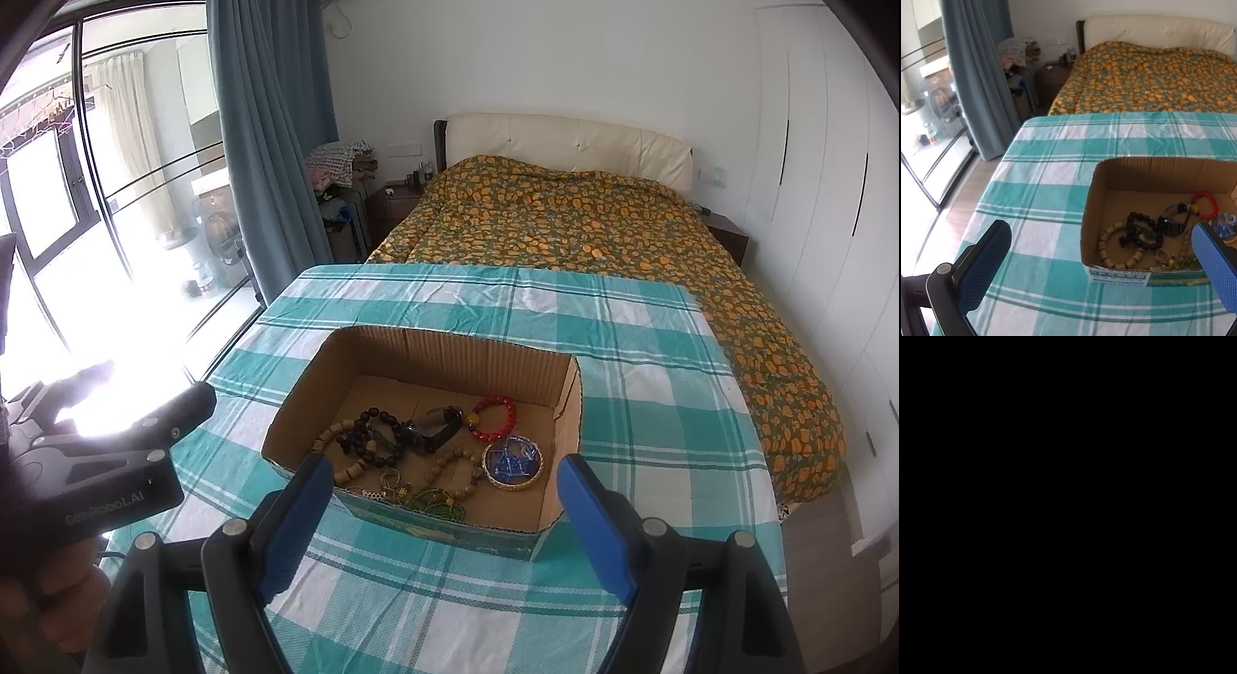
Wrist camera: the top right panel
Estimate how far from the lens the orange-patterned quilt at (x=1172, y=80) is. 1.50 m
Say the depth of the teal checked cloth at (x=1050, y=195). 0.47 m
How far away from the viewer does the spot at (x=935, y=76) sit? 1.99 m
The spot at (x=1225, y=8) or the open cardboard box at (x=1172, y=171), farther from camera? The spot at (x=1225, y=8)
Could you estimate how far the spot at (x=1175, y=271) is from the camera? 0.22 m
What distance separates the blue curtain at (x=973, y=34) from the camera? 1.35 m
